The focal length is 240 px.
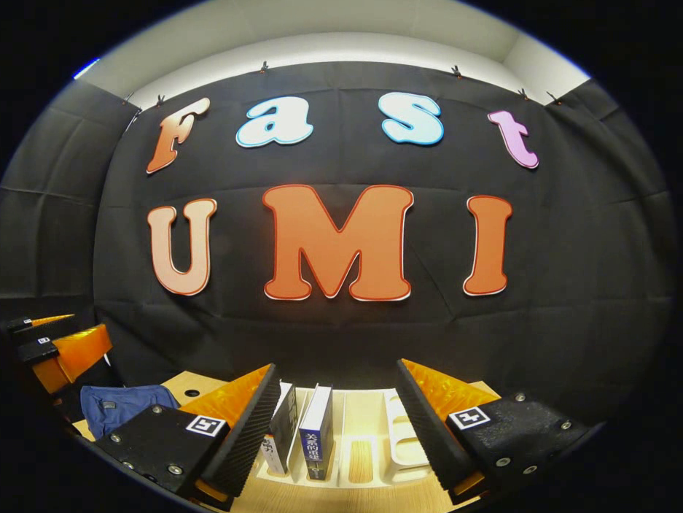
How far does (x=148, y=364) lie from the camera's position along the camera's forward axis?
562 mm

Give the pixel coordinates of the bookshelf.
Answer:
(404, 444)

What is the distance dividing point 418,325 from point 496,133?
746 millimetres

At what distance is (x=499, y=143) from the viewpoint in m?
0.546

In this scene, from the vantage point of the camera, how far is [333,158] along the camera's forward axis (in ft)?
1.805

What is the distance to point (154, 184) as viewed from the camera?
54.1 centimetres

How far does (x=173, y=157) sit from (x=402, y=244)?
2.471ft

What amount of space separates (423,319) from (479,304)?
179mm

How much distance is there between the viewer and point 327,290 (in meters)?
0.555

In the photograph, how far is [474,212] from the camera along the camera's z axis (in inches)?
21.49

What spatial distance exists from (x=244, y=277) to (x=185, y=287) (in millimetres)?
207

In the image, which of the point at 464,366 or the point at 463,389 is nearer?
the point at 463,389

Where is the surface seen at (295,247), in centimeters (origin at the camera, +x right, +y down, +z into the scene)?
(-11.0, -2.4, 55.1)

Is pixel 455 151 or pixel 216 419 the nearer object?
pixel 216 419

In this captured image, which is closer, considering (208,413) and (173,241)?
(208,413)

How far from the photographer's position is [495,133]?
0.545 metres

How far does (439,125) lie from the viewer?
547 millimetres

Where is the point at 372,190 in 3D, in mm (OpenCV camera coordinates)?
(75, -180, 540)
